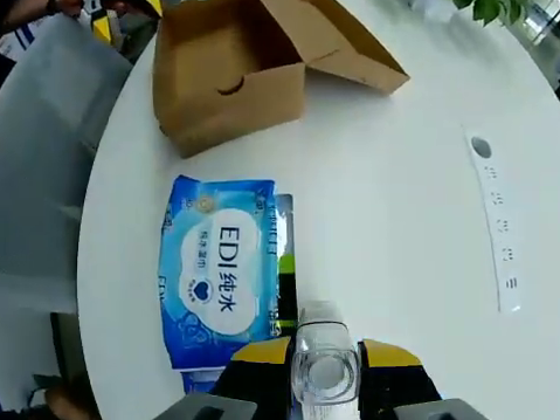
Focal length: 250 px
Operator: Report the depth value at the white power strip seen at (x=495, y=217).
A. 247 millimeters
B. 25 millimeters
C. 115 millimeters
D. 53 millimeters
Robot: A. 247 millimeters
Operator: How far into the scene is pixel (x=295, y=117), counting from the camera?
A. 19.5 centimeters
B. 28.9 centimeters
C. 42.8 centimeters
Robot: B. 28.9 centimeters
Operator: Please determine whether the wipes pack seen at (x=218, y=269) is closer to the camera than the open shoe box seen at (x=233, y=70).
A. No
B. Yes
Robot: B. Yes
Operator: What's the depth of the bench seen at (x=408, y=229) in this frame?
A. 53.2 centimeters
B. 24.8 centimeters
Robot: B. 24.8 centimeters
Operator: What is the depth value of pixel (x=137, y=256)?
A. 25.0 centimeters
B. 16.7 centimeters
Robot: A. 25.0 centimeters
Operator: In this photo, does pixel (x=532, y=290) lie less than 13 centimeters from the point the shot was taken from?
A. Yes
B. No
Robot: B. No
